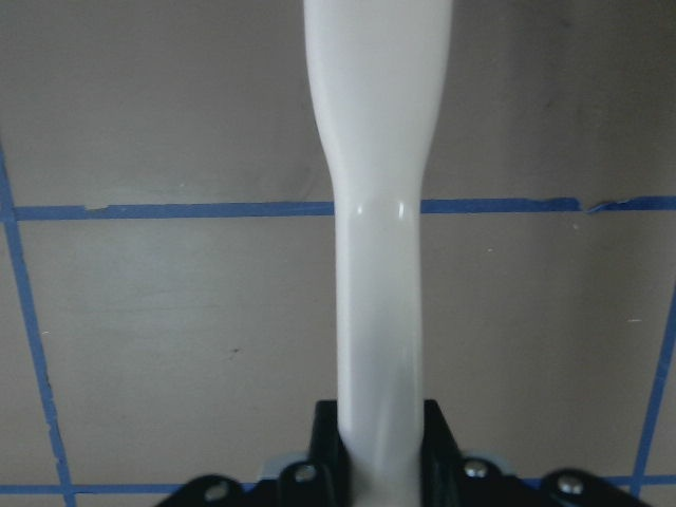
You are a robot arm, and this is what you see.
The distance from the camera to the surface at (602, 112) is 32.1 cm.
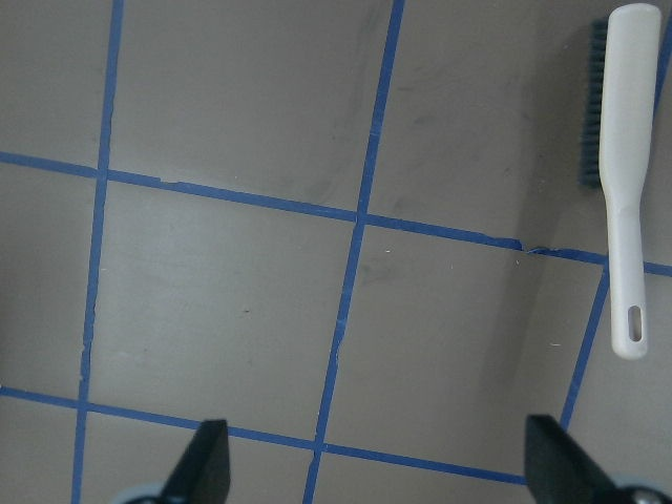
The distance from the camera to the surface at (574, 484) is 11.5 cm.
